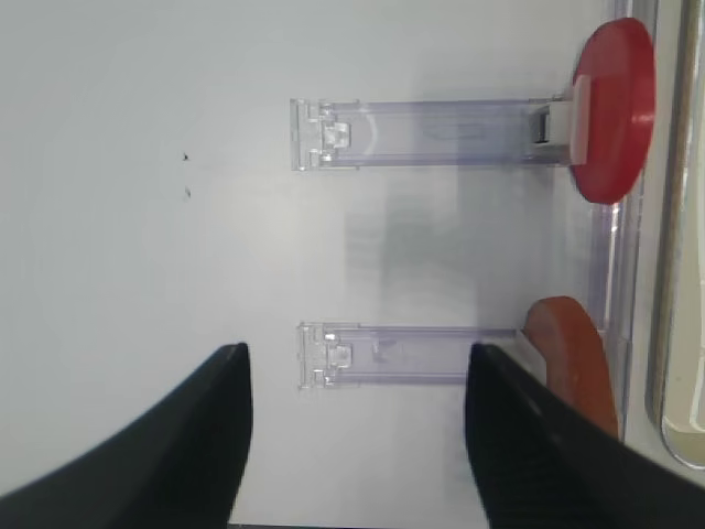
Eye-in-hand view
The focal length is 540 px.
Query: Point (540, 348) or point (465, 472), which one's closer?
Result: point (540, 348)
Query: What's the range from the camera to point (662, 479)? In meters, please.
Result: 0.068 m
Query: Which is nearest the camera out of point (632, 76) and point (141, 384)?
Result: point (632, 76)
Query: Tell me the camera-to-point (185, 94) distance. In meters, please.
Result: 0.304 m
